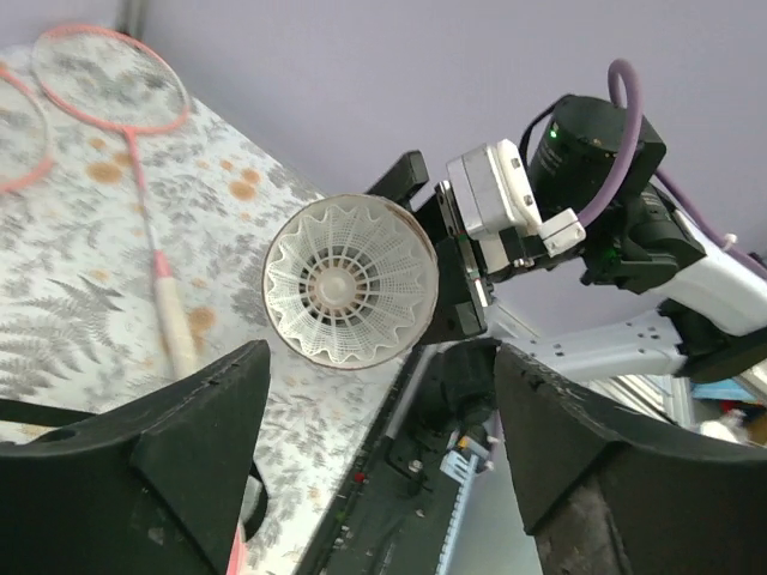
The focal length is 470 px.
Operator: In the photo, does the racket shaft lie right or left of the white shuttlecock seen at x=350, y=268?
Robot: Left.
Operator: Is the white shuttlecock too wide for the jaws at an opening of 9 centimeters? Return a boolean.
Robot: False
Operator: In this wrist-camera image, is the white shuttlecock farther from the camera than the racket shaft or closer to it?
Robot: Closer.
